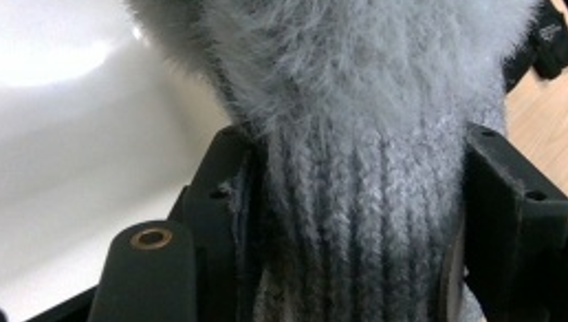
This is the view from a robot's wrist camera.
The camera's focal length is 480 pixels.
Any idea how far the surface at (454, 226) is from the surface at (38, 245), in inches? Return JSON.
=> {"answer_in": 7}
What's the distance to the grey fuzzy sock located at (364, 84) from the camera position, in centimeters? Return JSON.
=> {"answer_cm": 7}
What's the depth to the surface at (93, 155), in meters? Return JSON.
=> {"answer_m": 0.22}
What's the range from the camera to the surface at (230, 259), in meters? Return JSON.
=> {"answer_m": 0.08}
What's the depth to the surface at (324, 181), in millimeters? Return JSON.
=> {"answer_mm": 77}
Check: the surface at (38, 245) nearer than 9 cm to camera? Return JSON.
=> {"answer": false}
